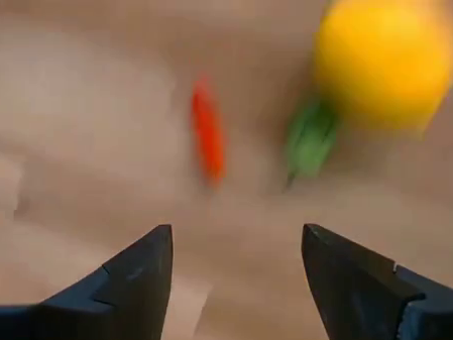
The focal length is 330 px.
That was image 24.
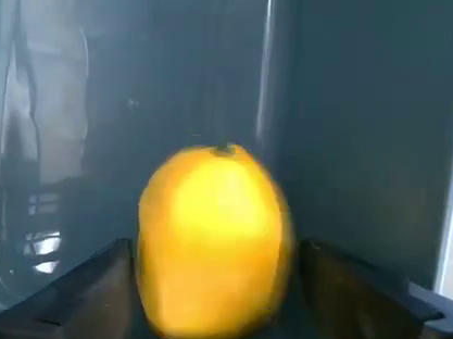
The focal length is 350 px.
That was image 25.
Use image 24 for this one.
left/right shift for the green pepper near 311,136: right 4.0 cm
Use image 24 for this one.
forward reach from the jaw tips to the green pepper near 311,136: 7.3 cm
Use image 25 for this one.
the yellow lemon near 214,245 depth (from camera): 9.9 cm
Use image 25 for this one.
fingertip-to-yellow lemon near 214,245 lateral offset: left 0.4 cm
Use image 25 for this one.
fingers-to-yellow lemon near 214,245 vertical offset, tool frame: up 0.7 cm
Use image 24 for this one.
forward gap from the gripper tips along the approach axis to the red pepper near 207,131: 8.6 cm
